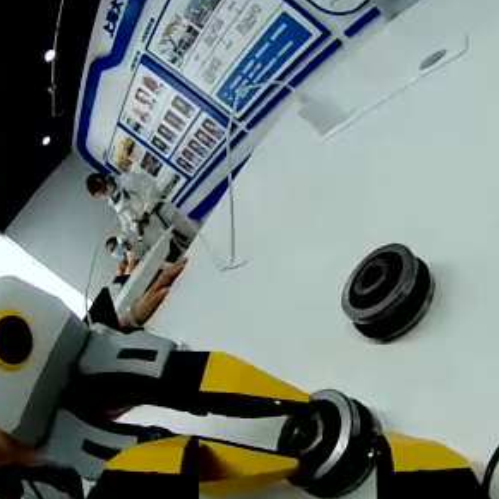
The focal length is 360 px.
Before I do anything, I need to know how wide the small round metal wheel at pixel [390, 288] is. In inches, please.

1.6 inches

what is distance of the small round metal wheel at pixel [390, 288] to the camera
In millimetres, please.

148 millimetres

